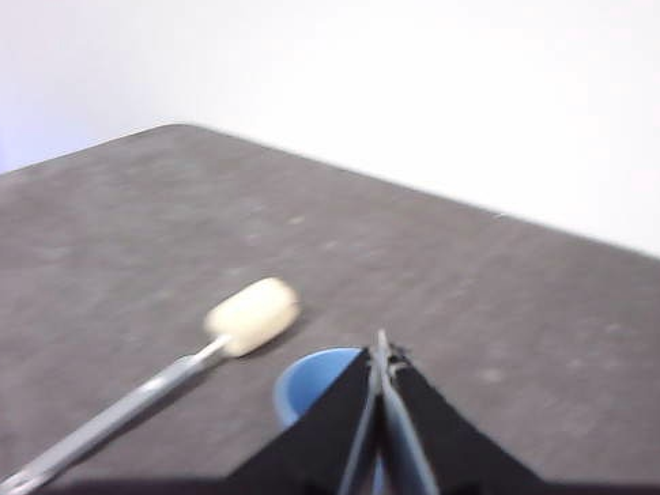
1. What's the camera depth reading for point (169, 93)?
114.1 cm
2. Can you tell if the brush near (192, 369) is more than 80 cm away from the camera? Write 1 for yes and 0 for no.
0
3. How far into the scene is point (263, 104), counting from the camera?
102.7 cm
